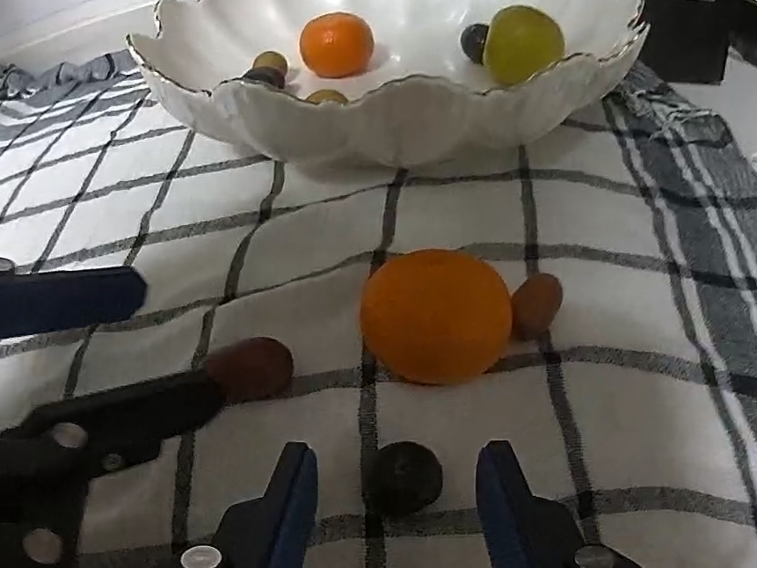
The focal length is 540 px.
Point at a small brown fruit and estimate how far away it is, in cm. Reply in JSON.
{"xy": [537, 303], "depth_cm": 18.0}
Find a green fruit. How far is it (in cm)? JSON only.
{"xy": [526, 44], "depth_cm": 25.8}
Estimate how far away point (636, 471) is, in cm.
14.8
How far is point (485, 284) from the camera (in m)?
0.16
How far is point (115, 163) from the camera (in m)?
0.28
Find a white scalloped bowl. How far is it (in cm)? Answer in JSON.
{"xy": [389, 149], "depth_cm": 20.7}
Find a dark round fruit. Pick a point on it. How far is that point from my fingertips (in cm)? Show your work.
Where the fingertips would meet: pixel (401, 459), depth: about 12.9 cm
Dark round fruit: pixel (407, 479), depth: about 14.2 cm
Forward = object depth - fingertip depth = 14.2 - 12.9 = 1.3 cm
Right of the fingertips: about 0.2 cm
Down from the fingertips: about 0.9 cm
Straight-line distance = sqrt(forward^2 + right^2 + down^2) = sqrt(1.3^2 + 0.2^2 + 0.9^2) = 1.6 cm
